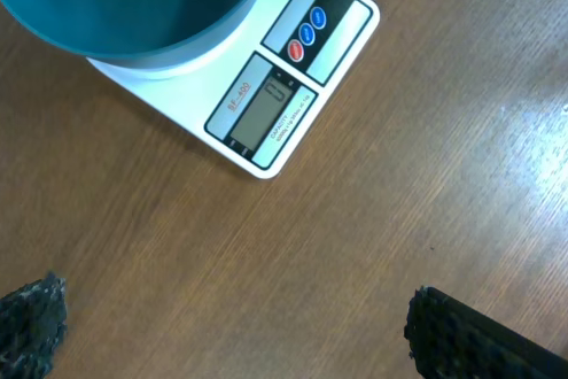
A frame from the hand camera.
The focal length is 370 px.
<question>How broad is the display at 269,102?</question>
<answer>Just about 21 millimeters.</answer>
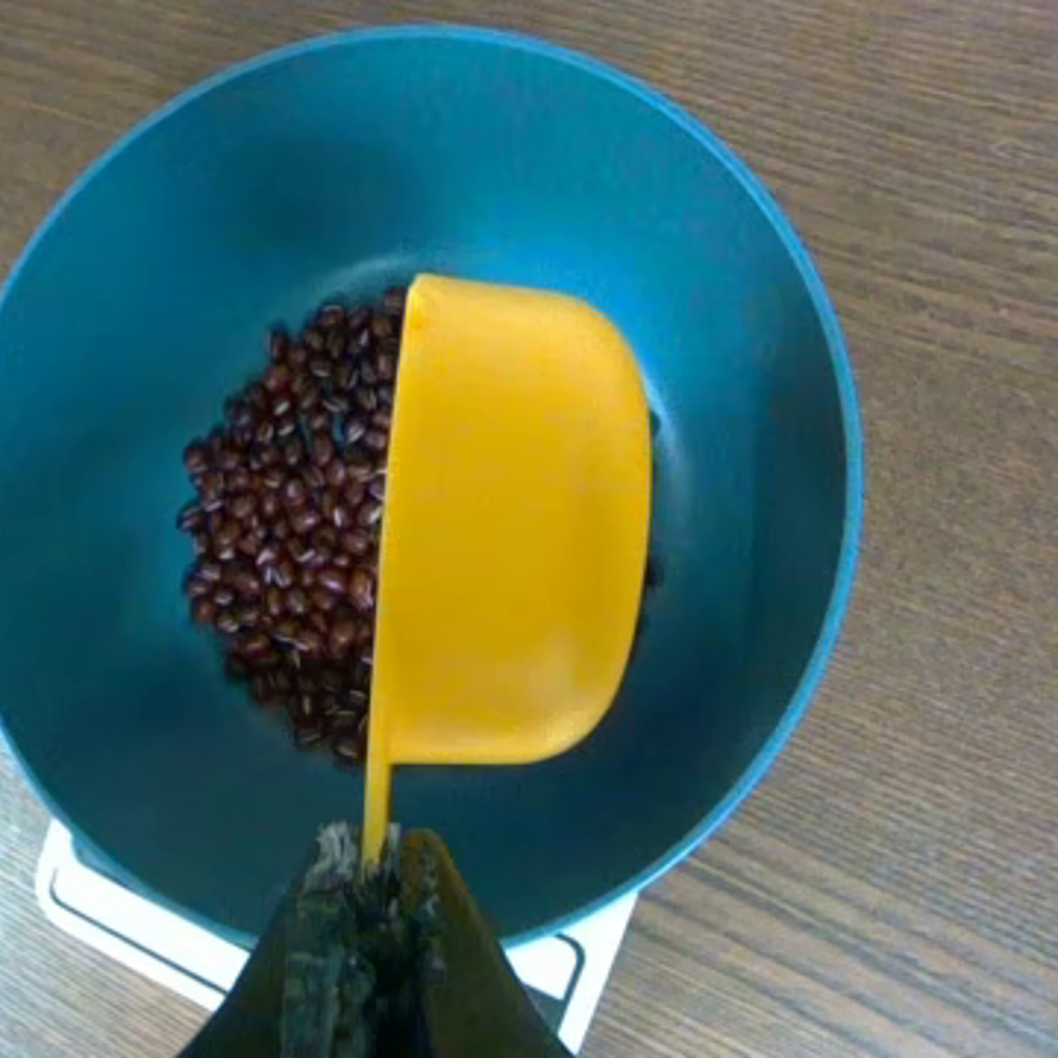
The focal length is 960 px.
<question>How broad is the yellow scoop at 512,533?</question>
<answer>Just about 28 millimeters.</answer>
